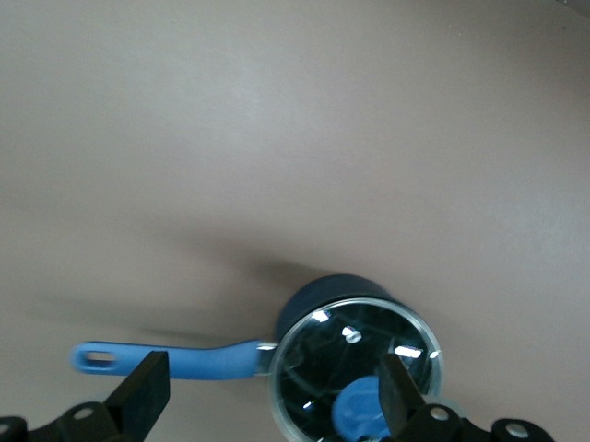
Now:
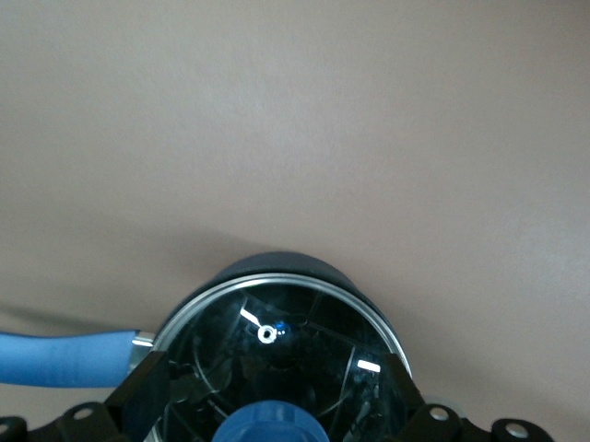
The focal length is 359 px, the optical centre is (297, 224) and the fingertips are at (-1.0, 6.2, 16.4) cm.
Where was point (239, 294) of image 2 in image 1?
[333, 312]
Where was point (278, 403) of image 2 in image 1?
[373, 377]
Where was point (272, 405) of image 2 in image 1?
[369, 379]
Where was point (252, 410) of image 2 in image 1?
[357, 383]
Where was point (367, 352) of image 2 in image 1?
[411, 344]
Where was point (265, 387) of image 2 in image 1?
[355, 370]
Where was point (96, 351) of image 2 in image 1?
[238, 355]
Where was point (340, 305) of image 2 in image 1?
[395, 315]
